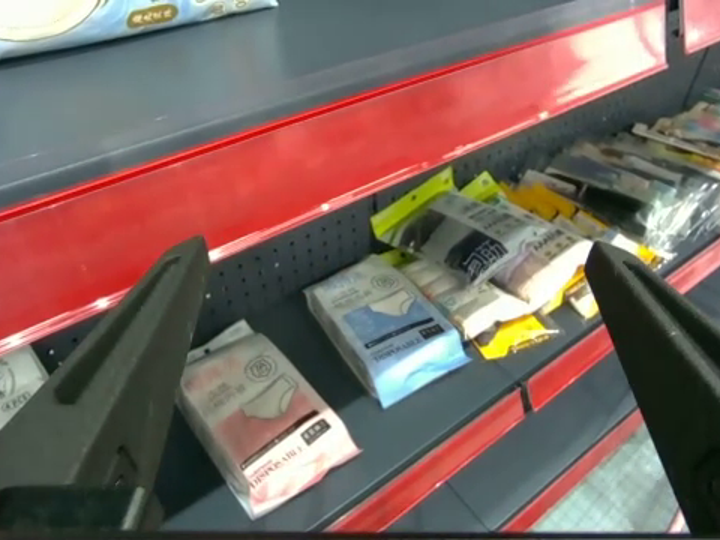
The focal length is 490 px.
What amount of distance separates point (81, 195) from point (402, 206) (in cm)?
58.2

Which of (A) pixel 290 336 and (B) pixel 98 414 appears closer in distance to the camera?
(B) pixel 98 414

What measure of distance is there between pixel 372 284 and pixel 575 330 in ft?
0.866

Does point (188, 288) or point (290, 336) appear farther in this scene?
point (290, 336)

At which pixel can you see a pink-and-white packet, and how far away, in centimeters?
(267, 420), 50.1 centimeters

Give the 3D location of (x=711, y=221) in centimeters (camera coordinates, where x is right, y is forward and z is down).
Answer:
(53.1, 74.0, -7.3)

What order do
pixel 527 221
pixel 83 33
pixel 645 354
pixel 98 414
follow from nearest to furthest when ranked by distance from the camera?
pixel 98 414 → pixel 645 354 → pixel 83 33 → pixel 527 221

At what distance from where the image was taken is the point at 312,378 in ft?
1.888

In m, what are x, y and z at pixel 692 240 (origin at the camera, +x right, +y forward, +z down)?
(0.487, 0.719, -0.042)

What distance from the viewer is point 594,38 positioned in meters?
0.264

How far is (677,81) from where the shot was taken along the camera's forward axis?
3.216 feet

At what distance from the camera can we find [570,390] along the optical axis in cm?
96.8

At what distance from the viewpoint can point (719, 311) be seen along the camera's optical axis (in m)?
1.085

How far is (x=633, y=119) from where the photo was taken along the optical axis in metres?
0.939

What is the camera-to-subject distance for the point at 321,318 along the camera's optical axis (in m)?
0.620

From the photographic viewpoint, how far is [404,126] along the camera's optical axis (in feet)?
0.701

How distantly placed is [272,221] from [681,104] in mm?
1134

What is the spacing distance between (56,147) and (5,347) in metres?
0.066

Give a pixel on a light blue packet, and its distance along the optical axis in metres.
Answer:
[387, 323], 0.578 metres
